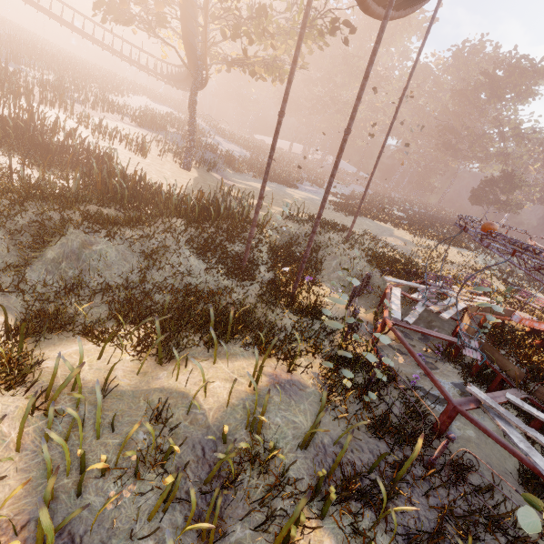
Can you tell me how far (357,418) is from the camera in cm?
619

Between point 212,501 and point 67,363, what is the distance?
295cm

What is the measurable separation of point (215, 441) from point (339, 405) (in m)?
3.17

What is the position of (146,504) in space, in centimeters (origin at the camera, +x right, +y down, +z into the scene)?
(-172, 318, 401)

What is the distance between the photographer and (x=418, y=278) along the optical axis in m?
14.4

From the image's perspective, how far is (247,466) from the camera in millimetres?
4861

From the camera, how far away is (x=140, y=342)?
708 cm

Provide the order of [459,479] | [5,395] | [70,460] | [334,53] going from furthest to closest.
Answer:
[334,53] → [459,479] → [5,395] → [70,460]

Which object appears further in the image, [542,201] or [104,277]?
[542,201]

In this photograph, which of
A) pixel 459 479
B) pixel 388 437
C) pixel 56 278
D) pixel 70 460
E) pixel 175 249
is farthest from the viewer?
pixel 175 249

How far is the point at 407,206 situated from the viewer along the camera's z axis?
47054 millimetres

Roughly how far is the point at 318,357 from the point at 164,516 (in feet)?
17.1

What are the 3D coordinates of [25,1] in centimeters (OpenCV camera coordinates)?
(-2291, -2520, 2639)

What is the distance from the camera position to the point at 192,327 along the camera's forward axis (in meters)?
7.72

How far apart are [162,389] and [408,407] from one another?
5.75m

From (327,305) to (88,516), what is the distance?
8.41 meters

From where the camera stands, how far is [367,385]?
24.0ft

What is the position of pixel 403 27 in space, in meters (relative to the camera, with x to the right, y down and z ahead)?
(24.70, -45.95, 54.30)

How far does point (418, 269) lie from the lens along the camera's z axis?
15.5 m

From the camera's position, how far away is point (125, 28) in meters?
67.4

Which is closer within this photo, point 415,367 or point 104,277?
point 104,277

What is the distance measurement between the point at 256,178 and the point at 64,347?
87.7 feet

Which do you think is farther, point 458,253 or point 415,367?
point 458,253
